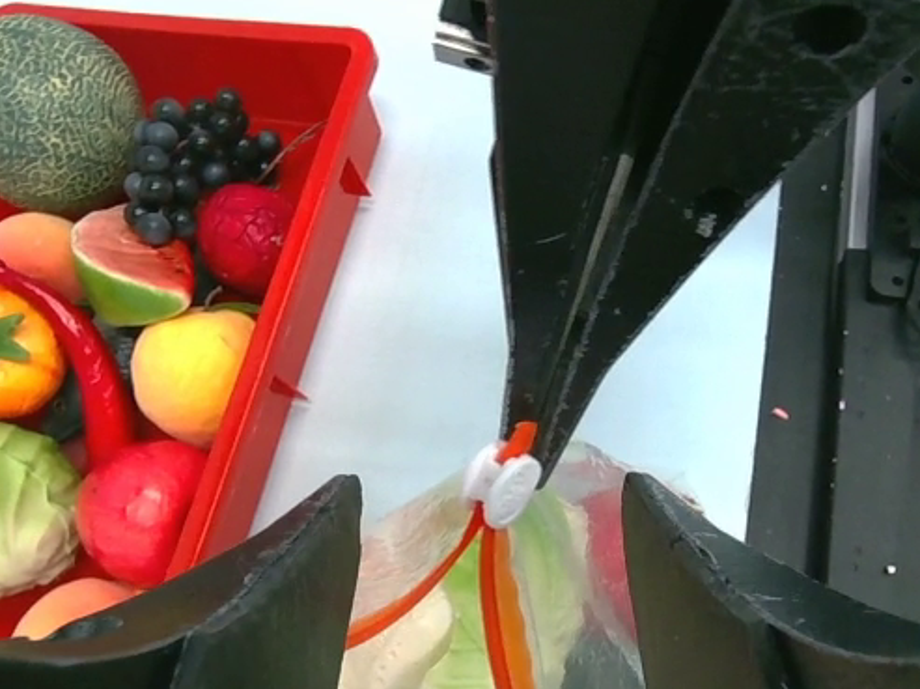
How far must you still advance to be level with the red tray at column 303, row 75?
Answer: 0.384 metres
What is the distance between the camera and the melon at column 38, row 101?
Answer: 0.423 metres
Right or left: which way to slide the gripper toward the melon at column 38, row 101?
Answer: left
quick check: the red fruit at column 133, row 503 left or right of the tool tip
Answer: left
Would lining up on the red tray mean heading right?
Answer: no
